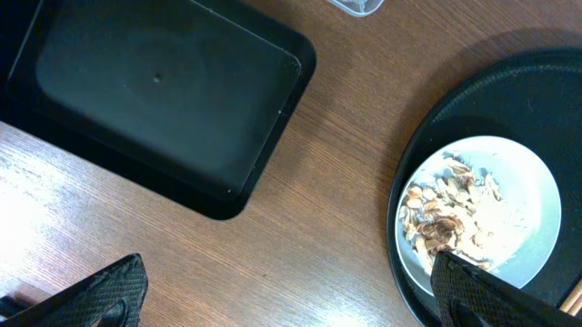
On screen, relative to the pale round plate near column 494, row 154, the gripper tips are lower.
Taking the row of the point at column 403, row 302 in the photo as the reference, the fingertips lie above it.
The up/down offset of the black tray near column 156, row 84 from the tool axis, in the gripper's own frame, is 0.6in up.
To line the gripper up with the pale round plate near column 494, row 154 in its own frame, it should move 8.8in right and 2.4in down.
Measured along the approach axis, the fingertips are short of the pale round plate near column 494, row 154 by 8.8in.
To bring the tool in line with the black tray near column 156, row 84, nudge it left.
